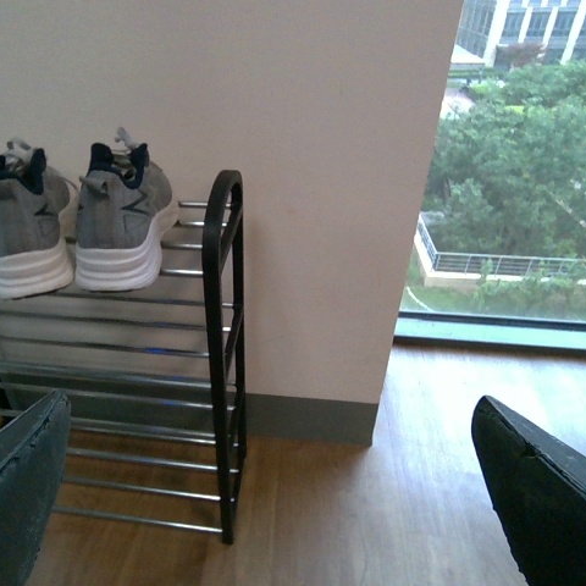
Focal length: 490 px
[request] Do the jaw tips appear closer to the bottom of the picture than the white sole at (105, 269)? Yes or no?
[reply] Yes.
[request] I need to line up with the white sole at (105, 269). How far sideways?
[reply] Left by 131 mm.
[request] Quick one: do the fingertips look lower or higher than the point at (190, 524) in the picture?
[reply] Higher.
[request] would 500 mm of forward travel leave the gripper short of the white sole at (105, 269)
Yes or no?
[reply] No.
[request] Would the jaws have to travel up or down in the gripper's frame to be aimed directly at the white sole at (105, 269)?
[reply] Down.
